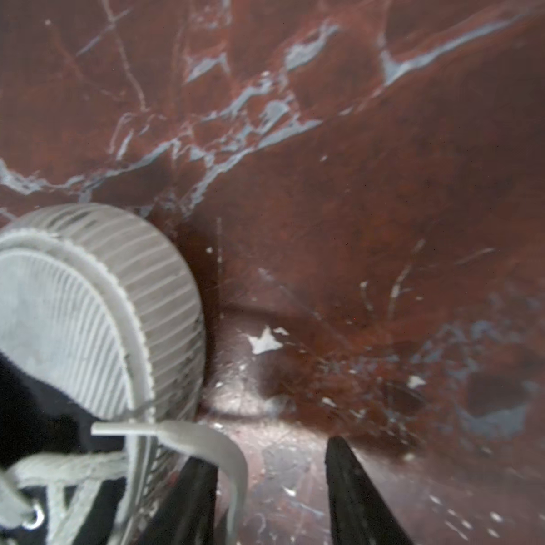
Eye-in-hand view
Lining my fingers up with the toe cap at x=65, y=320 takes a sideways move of 5.5 centimeters left.
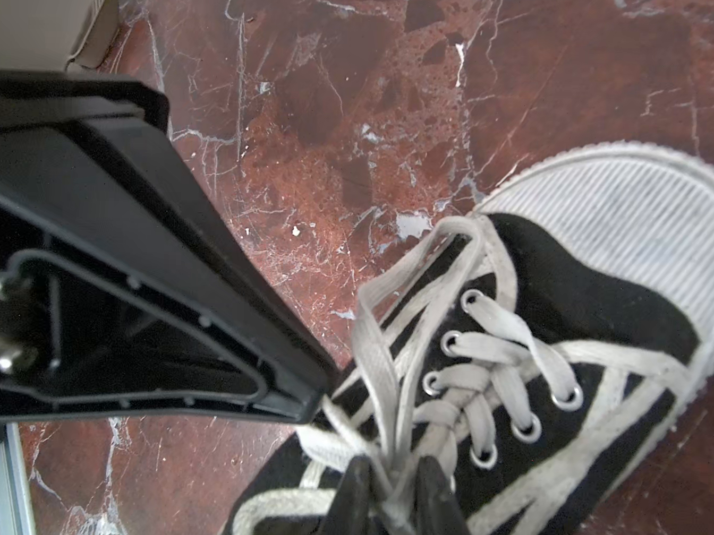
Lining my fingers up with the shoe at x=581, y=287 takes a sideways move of 6.4 centimeters right.
